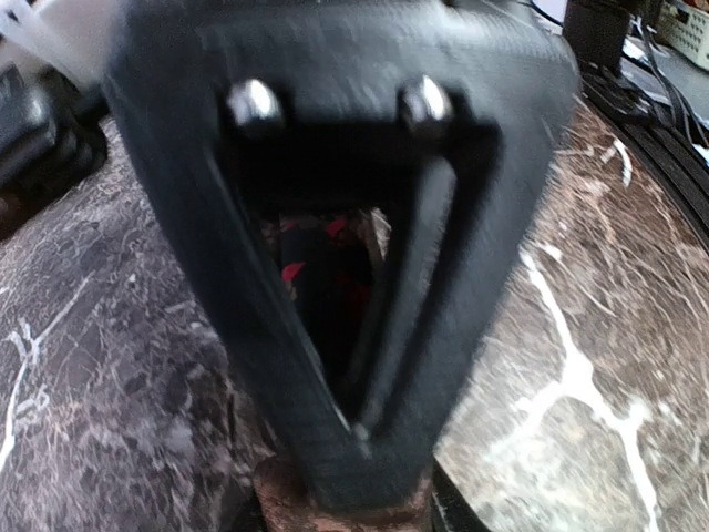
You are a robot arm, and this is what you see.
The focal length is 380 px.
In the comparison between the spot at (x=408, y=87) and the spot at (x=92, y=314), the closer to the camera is the spot at (x=408, y=87).
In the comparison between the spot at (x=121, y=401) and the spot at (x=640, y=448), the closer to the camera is the spot at (x=640, y=448).
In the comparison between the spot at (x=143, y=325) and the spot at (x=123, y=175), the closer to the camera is the spot at (x=143, y=325).
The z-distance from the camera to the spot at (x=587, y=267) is 5.4 inches.
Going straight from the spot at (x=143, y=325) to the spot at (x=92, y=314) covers 1.2 inches.
